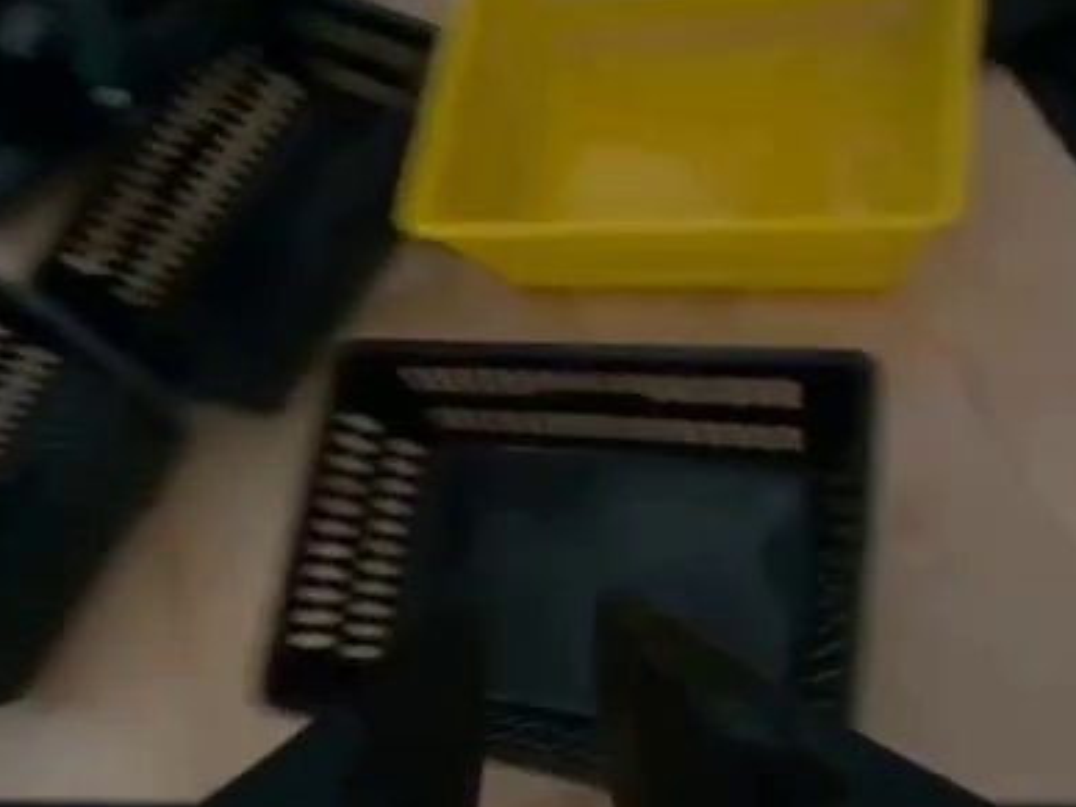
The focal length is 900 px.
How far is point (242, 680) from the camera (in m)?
0.329
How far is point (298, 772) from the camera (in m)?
0.062
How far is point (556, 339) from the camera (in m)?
0.321
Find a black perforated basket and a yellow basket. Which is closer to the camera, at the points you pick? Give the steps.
Black perforated basket: pixel (4, 475), depth ≈ 39.5 cm
Yellow basket: pixel (700, 128), depth ≈ 31.2 cm
Depths: 31.2 < 39.5
Closer: yellow basket
